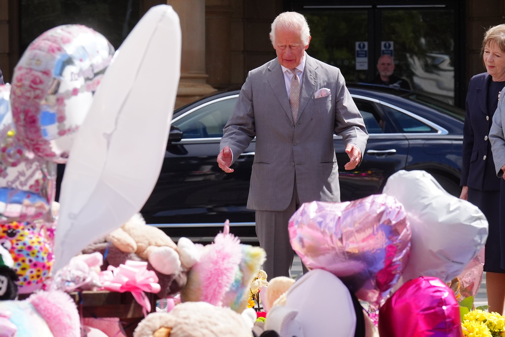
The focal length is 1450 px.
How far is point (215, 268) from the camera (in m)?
5.304
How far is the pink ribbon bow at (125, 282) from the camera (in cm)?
520.2
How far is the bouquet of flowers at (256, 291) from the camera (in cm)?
600.3
